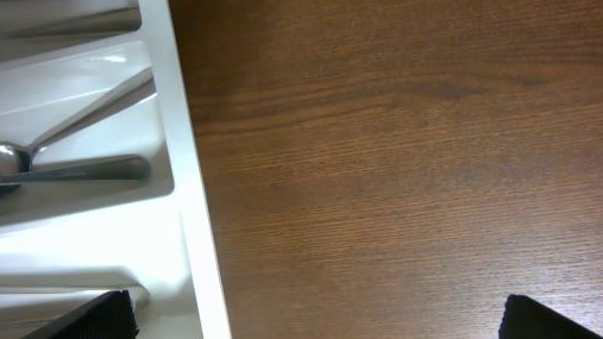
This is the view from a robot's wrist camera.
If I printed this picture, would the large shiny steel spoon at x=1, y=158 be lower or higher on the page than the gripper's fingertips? higher
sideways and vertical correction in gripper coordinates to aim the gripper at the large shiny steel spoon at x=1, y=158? left: 248 mm, down: 45 mm
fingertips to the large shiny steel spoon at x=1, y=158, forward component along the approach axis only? about 205 mm
